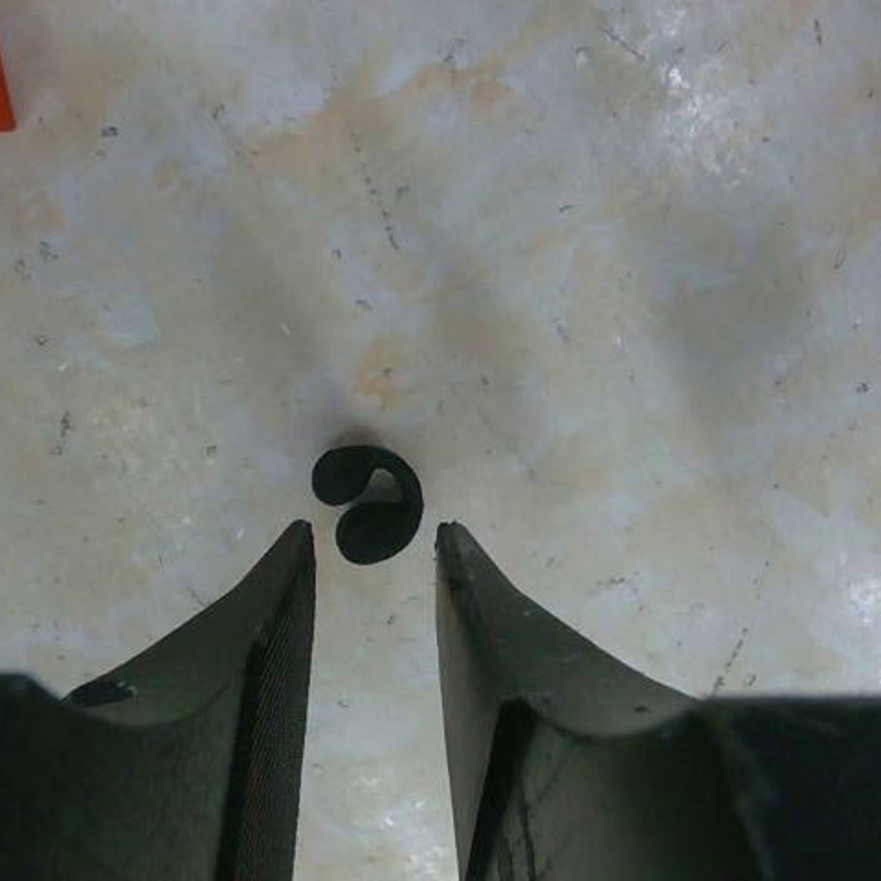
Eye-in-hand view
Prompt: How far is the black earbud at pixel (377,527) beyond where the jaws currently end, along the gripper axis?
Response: For the fingertips to be even with the black earbud at pixel (377,527), the arm must advance 1.9 centimeters.

